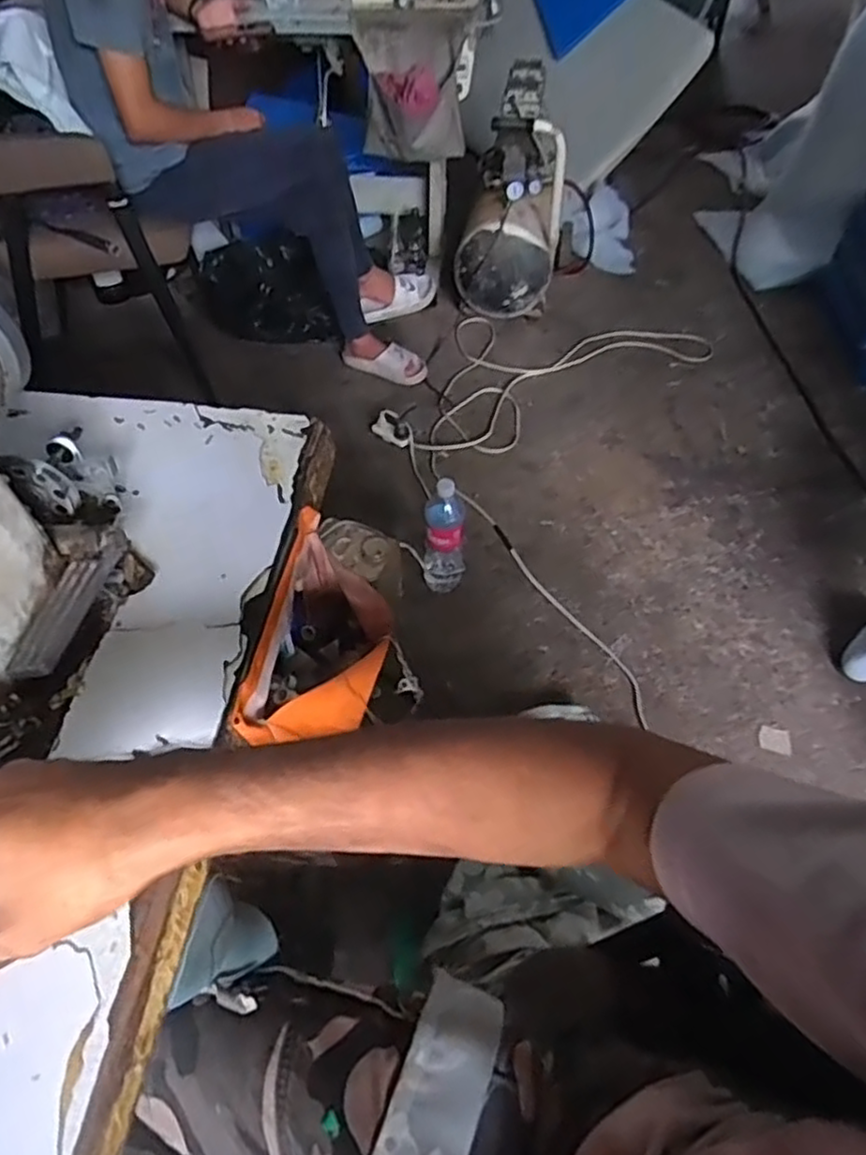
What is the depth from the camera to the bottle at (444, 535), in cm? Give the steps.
Edge pixels: (444, 478), (444, 592)
Actual size parallel to the image plane: about 22.5 cm
Apparent size = 592 - 478 = 114 px
Focal length: about 690 px
Distance from the camera = focal length * actual size / apparent size = 690 * 22.5 / 114 = 136.2 cm
